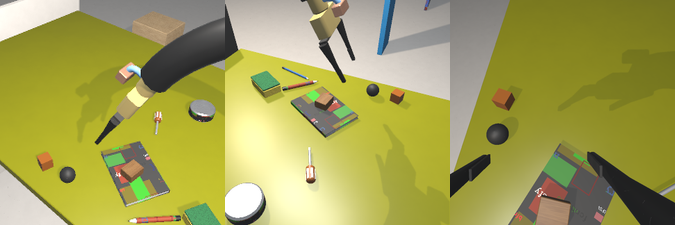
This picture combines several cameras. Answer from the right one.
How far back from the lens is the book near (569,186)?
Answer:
around 26.4 cm
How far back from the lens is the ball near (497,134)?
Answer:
around 26.6 cm
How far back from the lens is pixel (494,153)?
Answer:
around 29.1 cm
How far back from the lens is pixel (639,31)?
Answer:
around 45.6 cm
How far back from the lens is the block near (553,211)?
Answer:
around 22.5 cm
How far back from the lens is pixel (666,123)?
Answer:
around 33.9 cm
